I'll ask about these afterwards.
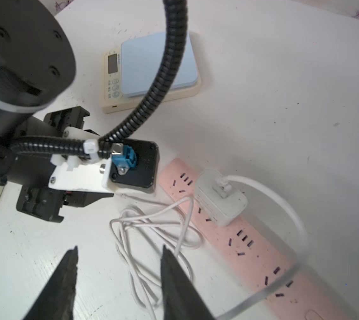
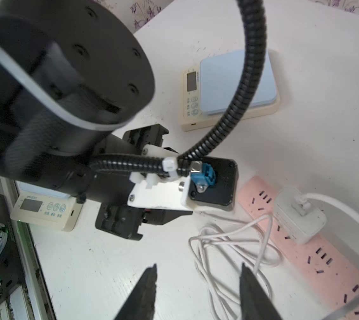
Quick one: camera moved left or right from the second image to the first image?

right

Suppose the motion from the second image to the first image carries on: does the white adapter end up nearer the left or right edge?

left

